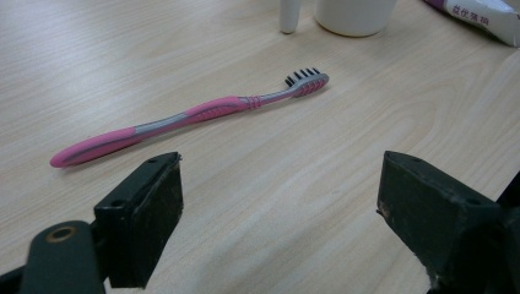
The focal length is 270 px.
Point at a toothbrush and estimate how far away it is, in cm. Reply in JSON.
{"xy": [308, 81], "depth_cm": 19.1}
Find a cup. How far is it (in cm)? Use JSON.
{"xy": [351, 17], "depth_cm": 23.0}
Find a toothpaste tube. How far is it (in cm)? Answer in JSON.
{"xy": [489, 15], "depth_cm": 23.0}
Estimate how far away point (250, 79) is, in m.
0.208
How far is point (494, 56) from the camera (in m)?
0.231
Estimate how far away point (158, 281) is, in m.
0.119
